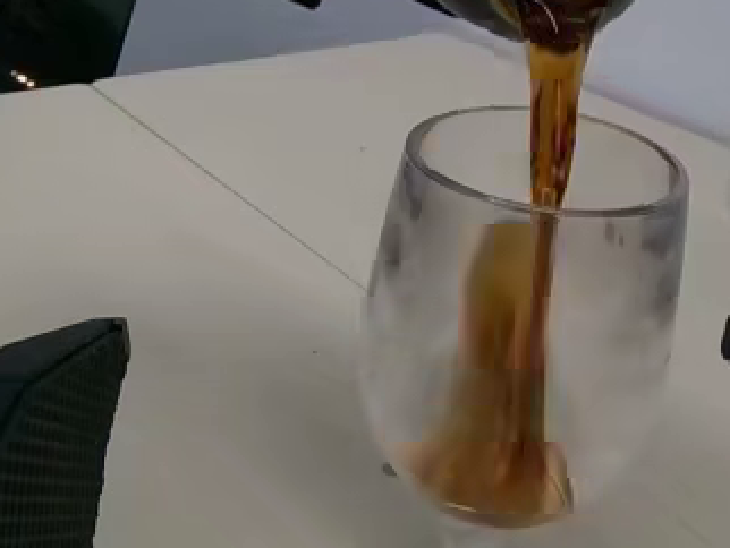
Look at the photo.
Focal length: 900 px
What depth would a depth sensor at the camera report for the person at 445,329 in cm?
not in this picture

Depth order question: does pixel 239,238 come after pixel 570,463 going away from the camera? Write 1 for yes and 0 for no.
1

